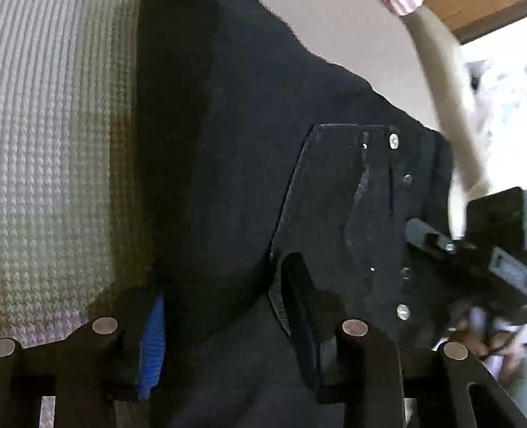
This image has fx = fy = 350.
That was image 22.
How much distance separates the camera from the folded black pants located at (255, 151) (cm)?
About 12.4 cm
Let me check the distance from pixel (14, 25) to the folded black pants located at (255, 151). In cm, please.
About 10.6 cm
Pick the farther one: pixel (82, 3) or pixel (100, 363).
Pixel (82, 3)
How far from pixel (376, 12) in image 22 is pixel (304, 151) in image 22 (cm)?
About 41.4 cm
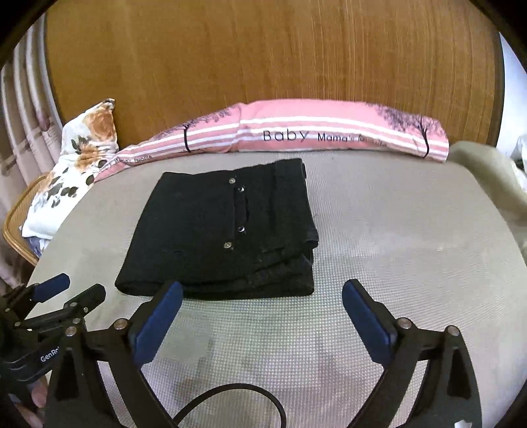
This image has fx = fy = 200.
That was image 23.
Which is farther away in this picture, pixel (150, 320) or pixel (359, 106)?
Pixel (359, 106)
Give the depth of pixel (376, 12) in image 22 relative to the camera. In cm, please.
About 42.8 cm
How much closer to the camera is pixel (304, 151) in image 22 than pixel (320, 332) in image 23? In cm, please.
2.8 cm
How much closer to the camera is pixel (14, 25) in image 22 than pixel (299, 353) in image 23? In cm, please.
7.6 cm
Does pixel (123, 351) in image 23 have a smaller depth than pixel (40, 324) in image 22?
Yes
